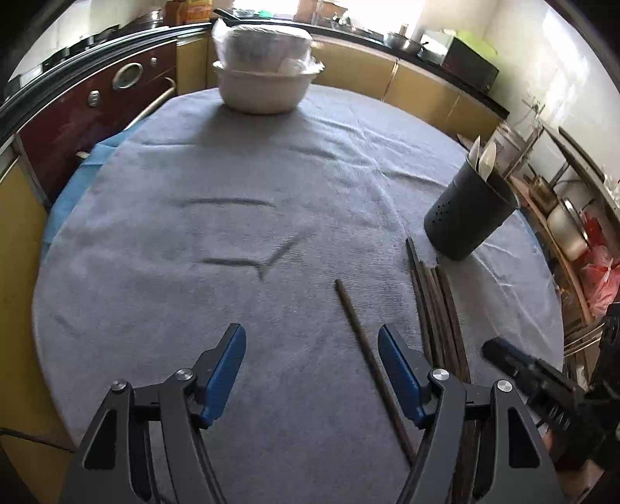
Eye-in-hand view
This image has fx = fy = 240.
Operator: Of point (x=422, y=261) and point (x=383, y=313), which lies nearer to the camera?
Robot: Point (x=383, y=313).
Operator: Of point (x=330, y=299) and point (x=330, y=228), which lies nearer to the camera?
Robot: Point (x=330, y=299).
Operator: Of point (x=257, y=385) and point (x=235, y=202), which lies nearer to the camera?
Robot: Point (x=257, y=385).
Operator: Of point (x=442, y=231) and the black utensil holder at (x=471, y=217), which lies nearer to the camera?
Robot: The black utensil holder at (x=471, y=217).
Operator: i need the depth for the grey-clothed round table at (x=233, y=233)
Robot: 0.200 metres.
